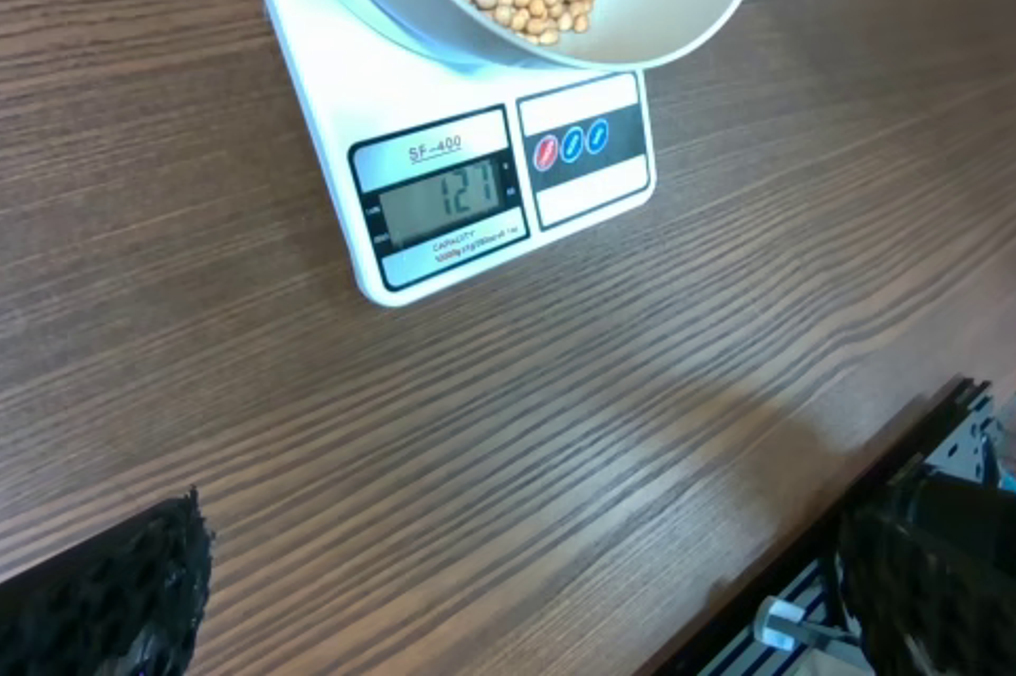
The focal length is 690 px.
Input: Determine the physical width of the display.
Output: approx. 2.1 cm
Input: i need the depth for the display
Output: approx. 25.5 cm
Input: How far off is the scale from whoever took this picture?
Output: approx. 26.7 cm
